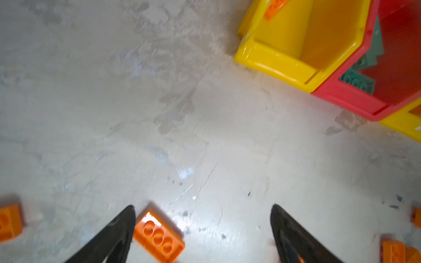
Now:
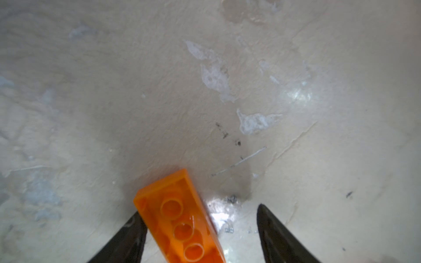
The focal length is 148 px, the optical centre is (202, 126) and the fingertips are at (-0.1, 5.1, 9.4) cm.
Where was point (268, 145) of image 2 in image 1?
[196, 181]
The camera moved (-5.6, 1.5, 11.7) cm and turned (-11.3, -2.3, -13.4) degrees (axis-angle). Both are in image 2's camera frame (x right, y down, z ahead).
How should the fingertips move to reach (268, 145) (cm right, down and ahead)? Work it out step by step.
Match in image 1: (196, 181)
Lens distortion: small
With the camera's turn undone = (196, 181) rotated by (11.3, 2.3, 13.4) degrees = (193, 148)
Parallax in x = 193 - 268 = -75 px
Pixels from centre = 193 - 202 = -9 px
Depth = (focal length * move right - pixels from centre * move ahead) / parallax = (148 * (-5.6) - (-9) * 11.7) / (-75) = (-828.8 - (-105.3)) / (-75) = -723.5 / (-75) = 9.6 cm
Right of the camera = (x - centre x) * depth / focal length = (268 - 202) * 9.6 / 148 = 4.3 cm
Down from the camera = (y - centre y) * depth / focal length = (145 - 126) * 9.6 / 148 = 1.2 cm
Offset = (right, down, depth) - fingertips = (4.3, 1.2, 9.6) - (-0.1, 5.1, 9.4) = (4.4, -3.9, 0.2) cm
Between the fingers? no
